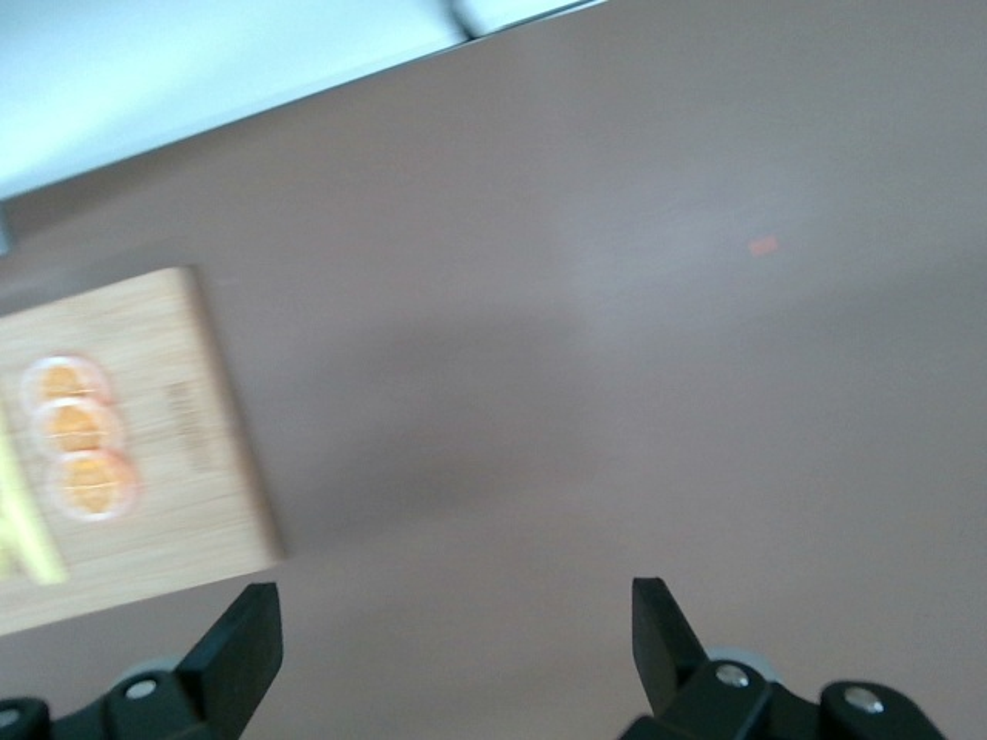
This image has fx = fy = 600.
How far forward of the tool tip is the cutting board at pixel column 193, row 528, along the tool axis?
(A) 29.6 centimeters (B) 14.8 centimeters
(A) 29.6 centimeters
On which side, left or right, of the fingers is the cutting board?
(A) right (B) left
(B) left
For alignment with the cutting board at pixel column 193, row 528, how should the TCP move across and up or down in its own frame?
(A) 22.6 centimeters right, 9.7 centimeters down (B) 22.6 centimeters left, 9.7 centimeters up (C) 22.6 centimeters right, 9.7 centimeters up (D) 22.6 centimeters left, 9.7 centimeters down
(D) 22.6 centimeters left, 9.7 centimeters down
